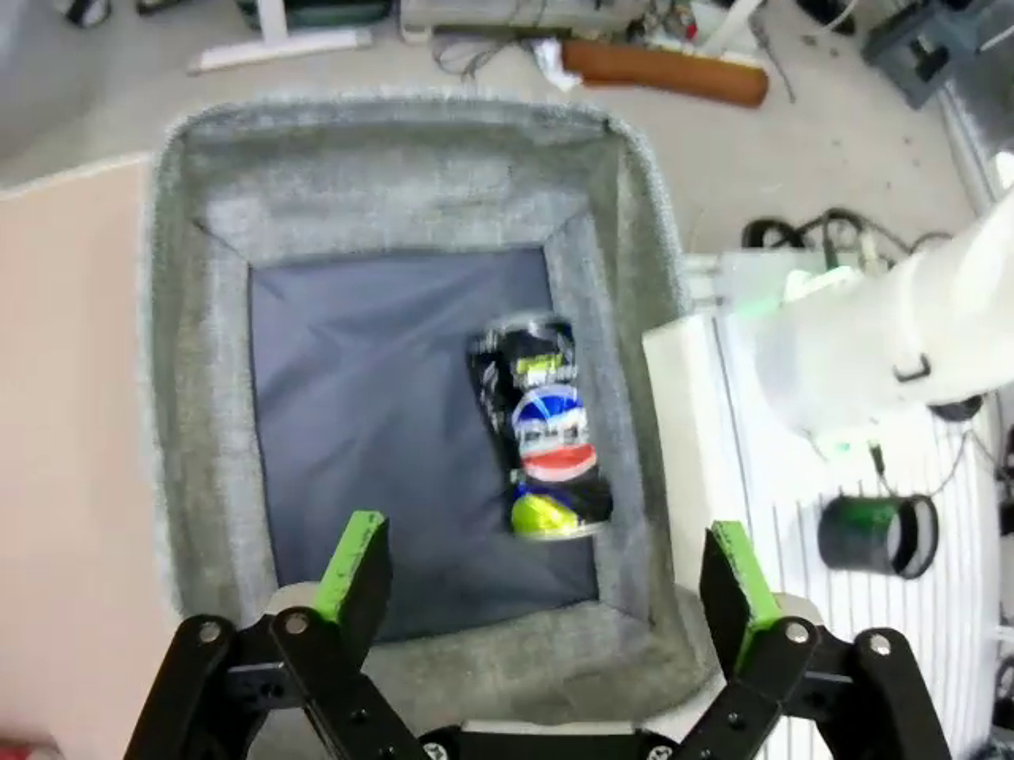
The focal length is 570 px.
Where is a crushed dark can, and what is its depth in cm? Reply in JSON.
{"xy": [523, 360], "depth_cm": 25.9}
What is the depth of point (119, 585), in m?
0.25
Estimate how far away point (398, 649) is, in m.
0.26
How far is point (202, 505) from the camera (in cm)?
22.1
